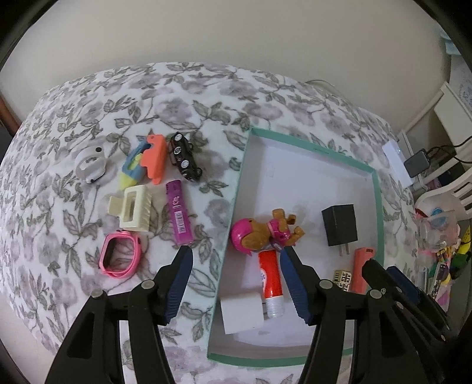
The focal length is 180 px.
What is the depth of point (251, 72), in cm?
33.5
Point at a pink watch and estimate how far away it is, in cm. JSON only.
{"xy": [119, 258], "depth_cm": 18.9}
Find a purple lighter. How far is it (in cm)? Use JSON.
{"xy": [178, 217], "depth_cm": 20.6}
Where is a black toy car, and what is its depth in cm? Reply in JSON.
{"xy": [184, 161], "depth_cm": 20.7}
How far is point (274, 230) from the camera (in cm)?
18.6
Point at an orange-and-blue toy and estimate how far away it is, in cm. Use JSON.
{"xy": [148, 162], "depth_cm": 21.5}
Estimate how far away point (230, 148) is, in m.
0.26
